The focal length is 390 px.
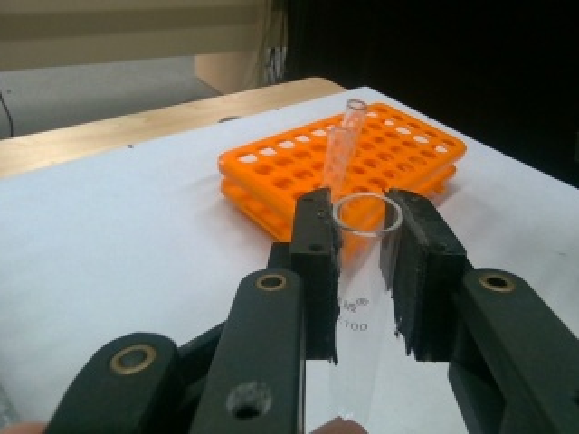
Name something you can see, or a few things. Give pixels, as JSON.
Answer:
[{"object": "clear glass test tube", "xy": [359, 272]}]

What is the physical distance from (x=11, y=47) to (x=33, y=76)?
0.905 m

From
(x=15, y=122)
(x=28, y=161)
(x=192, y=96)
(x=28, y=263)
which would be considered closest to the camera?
(x=28, y=263)

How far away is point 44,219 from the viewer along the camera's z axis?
316 mm

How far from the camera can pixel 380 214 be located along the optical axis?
0.324 ft

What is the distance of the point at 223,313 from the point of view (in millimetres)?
267

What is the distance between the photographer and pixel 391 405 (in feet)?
0.748

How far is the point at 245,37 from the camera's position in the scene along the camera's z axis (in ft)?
5.849

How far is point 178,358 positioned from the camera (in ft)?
0.208

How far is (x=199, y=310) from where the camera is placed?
0.878 feet

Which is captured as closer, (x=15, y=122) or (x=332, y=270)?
(x=332, y=270)

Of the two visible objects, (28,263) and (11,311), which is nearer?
(11,311)

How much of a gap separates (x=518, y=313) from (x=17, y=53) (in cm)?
161.7

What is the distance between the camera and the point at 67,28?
1.350 meters

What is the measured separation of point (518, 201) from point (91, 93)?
2.082 metres

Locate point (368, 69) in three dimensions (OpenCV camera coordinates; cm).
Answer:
(28.1, -52.3, 137.2)

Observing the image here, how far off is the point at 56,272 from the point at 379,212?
0.257 metres

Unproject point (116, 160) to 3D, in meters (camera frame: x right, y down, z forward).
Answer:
(-0.165, -0.055, 0.390)
